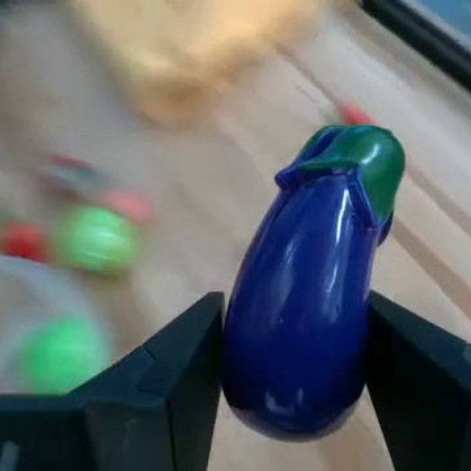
Q: From this photo, how wide is the purple toy eggplant at (295, 325), in centimeters? Digits only.
A: 2.7
Q: So how long's the purple toy eggplant at (295, 325), in centimeters? Digits only.
A: 7.1
